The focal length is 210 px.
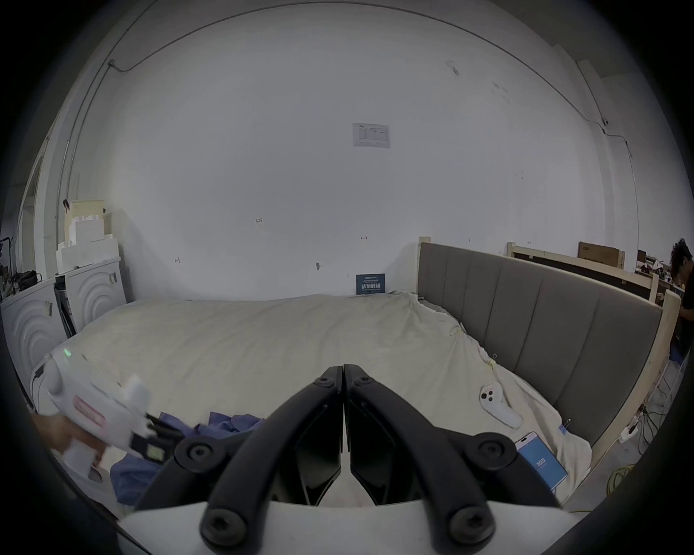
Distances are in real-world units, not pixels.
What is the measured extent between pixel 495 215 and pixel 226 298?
6.338 ft

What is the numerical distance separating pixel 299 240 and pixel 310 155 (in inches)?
19.87

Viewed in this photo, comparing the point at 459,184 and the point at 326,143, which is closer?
the point at 326,143

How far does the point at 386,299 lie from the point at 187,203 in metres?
1.372

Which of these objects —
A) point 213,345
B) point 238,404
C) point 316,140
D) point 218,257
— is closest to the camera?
point 238,404

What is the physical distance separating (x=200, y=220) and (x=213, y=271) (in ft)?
1.096

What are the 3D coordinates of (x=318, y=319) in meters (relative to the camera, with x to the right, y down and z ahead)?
(-0.120, 0.175, 0.845)

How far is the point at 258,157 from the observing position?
99.7 cm

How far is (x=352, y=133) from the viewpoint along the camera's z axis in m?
1.016

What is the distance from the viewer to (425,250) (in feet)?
3.357

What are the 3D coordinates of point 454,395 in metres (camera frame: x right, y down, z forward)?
(0.250, 0.274, 0.387)

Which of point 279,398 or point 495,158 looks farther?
point 495,158

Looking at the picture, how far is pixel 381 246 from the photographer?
118.5cm

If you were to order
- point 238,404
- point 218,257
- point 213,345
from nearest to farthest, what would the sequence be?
point 238,404
point 213,345
point 218,257

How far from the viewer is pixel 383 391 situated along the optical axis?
78mm

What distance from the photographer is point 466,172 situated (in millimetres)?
1119

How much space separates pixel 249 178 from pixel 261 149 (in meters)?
0.189

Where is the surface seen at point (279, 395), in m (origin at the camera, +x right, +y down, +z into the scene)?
(-0.163, 0.282, 0.424)

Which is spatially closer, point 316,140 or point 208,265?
point 316,140

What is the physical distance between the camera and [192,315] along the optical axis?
2.724 ft

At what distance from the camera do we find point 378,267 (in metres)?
1.212

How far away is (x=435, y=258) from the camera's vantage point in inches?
36.16

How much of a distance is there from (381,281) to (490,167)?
1.181 m
